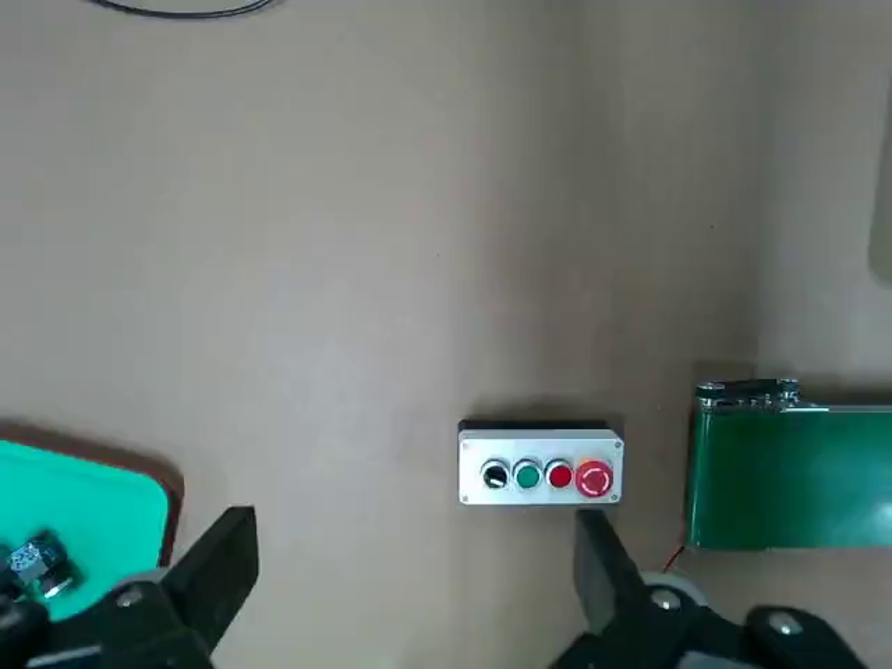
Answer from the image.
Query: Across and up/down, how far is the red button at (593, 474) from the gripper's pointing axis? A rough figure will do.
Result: 6 inches right / 5 inches down
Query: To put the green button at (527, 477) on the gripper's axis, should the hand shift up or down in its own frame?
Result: down
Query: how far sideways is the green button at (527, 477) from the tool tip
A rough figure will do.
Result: 3 inches right
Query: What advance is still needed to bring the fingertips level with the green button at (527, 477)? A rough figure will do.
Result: 15 inches
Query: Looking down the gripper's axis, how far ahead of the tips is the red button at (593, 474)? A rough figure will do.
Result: 15 inches
